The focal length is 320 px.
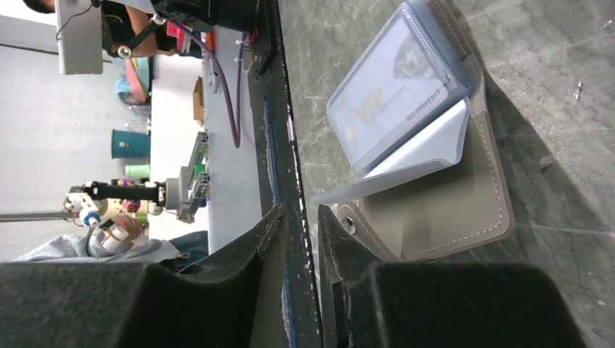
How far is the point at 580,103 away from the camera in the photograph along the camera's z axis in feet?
0.400

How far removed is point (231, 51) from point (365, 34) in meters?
0.455

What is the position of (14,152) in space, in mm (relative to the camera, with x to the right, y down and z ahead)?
(-2183, -146, 2279)

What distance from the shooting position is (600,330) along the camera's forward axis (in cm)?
11.5

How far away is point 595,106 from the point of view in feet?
0.387

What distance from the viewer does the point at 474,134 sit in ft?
0.466

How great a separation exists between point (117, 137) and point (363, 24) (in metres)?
2.846

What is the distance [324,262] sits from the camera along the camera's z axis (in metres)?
0.082

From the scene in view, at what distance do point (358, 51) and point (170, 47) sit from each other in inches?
57.92

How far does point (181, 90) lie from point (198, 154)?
7.471 ft

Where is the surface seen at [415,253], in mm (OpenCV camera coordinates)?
(49, 39, 150)

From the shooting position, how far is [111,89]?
105.48 inches

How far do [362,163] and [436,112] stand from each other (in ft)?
0.211

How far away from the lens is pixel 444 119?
161mm

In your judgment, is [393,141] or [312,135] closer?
[393,141]

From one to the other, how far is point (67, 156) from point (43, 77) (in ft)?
2.204

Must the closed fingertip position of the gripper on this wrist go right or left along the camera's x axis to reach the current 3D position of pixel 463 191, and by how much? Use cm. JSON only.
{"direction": "right", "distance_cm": 7.1}

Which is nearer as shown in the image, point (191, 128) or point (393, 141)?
point (393, 141)

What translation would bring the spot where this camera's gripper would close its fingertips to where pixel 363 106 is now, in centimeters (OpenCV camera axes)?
(3.9, -6.2, 5.7)

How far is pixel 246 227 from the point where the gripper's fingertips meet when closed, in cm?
38.2

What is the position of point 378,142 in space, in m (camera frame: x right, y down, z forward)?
(0.041, -0.019, 0.200)

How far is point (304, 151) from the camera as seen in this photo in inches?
13.24

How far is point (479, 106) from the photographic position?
14.8cm

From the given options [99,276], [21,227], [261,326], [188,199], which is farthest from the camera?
[21,227]

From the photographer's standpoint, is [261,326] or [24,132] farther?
[24,132]

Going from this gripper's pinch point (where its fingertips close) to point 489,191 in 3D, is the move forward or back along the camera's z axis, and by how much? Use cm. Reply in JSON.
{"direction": "back", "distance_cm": 2.2}

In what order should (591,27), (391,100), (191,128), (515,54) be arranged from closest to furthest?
(591,27) < (515,54) < (391,100) < (191,128)
